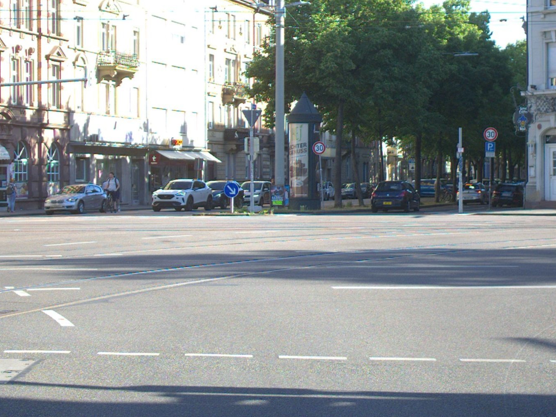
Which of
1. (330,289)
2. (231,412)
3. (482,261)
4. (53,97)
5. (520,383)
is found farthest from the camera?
(53,97)

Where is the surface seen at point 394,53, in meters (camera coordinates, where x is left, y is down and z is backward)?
(-5.62, -7.47, -68.20)

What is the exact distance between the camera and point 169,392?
9159 mm

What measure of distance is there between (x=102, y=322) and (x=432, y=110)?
63.0 m

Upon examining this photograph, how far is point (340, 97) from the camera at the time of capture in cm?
7073

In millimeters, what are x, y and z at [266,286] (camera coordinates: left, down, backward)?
(139, 936, -17122)

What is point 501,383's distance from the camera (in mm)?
9930

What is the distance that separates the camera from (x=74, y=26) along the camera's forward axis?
7568cm

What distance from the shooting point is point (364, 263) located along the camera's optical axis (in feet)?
68.7

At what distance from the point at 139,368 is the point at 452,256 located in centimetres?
1285

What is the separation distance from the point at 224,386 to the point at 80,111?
2684 inches

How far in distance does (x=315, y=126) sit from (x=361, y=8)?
691 centimetres

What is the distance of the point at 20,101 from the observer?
69.9 meters

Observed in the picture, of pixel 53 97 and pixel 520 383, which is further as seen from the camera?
pixel 53 97

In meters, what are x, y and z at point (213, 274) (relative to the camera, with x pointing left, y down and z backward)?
(0.86, 0.87, -18.78)

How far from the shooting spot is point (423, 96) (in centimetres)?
6930

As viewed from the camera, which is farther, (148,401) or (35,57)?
(35,57)

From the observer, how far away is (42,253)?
23.5m

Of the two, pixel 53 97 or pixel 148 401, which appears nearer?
pixel 148 401

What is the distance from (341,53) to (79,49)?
17301mm

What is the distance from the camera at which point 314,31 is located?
68.6 m

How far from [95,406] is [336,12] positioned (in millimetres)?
59817

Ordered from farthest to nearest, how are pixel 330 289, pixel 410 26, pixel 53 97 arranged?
pixel 53 97 → pixel 410 26 → pixel 330 289
